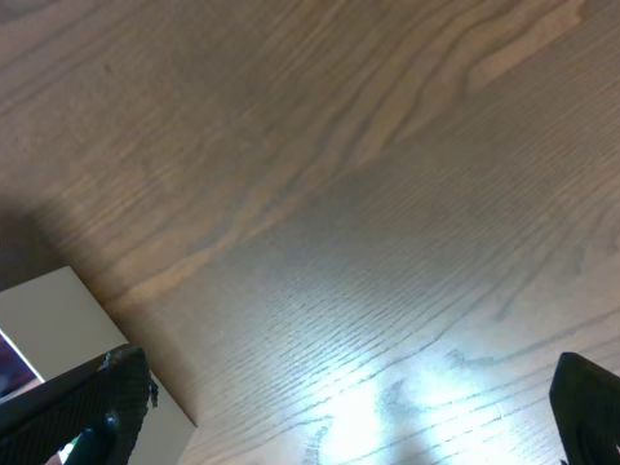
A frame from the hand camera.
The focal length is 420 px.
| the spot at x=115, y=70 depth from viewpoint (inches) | 13.7 |
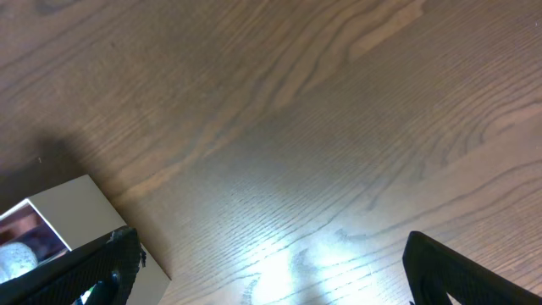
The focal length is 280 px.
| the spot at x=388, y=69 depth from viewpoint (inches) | 13.1 |
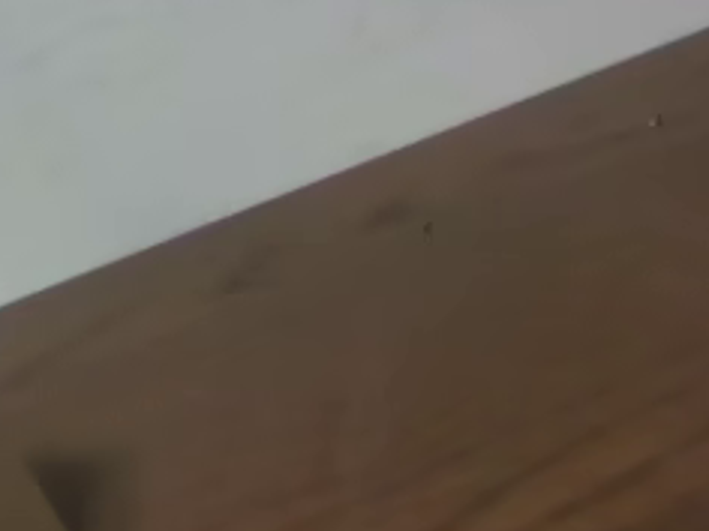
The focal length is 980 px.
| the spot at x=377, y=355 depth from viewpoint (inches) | 17.2 |
